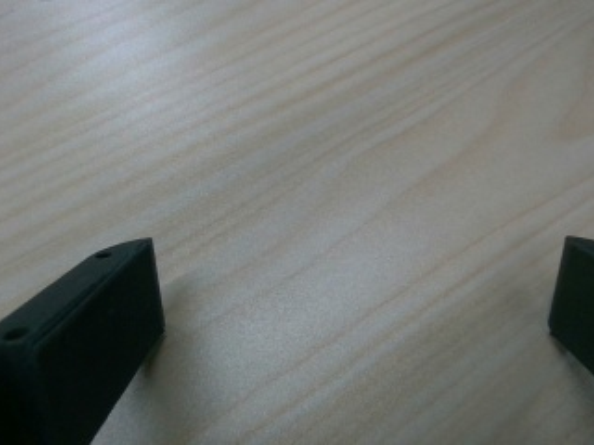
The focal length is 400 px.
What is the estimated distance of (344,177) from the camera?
0.119 meters

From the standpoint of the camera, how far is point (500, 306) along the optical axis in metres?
0.100

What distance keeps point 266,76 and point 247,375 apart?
96 mm

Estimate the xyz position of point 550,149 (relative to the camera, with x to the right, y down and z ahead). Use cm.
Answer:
(7.9, -2.3, 12.0)

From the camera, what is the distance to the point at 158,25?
153 mm

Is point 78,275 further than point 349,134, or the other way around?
point 349,134

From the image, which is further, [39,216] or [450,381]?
[39,216]

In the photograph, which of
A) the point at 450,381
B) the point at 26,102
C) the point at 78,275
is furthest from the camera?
the point at 26,102

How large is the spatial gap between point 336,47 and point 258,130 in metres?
0.045

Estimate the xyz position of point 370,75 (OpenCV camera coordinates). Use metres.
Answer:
(0.025, -0.051, 0.137)

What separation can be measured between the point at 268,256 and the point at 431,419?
0.184 ft

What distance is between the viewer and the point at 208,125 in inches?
5.14

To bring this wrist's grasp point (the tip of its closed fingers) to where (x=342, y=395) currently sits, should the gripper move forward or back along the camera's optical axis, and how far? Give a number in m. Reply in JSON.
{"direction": "back", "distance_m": 0.019}

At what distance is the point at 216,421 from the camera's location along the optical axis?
0.304 feet

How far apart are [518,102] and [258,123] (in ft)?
0.283

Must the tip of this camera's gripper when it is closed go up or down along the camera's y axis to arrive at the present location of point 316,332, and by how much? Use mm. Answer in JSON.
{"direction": "down", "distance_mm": 20}

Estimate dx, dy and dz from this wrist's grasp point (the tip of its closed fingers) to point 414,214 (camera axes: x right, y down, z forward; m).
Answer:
(0.017, -0.010, 0.000)

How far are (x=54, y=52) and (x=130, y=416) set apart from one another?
127 mm

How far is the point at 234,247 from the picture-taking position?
0.111 m

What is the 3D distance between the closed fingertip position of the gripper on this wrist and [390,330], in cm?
2.5

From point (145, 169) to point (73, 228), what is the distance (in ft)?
0.085

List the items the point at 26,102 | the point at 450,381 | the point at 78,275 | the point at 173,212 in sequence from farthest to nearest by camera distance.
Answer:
the point at 26,102
the point at 173,212
the point at 450,381
the point at 78,275

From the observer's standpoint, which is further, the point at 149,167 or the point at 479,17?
the point at 479,17

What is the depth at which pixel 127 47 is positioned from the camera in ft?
0.485

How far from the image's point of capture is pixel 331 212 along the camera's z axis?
0.114 m

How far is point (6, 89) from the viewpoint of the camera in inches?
5.56

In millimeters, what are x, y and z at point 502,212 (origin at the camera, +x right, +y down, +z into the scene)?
(59, -3, 112)
